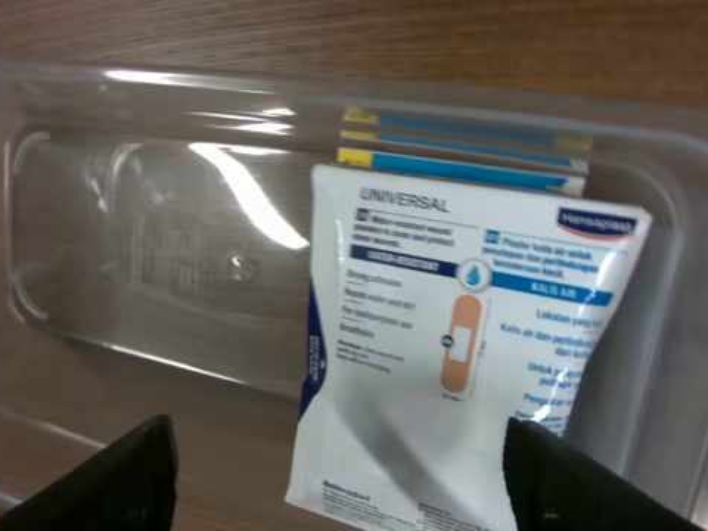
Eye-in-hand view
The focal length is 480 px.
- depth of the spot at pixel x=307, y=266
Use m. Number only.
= 0.213
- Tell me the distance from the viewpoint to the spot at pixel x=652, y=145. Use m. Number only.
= 0.169
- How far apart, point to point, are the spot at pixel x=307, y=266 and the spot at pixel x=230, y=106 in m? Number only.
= 0.079
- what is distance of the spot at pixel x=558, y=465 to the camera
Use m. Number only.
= 0.073
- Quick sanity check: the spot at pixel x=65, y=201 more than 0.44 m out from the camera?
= No
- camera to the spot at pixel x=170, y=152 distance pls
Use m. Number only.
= 0.224
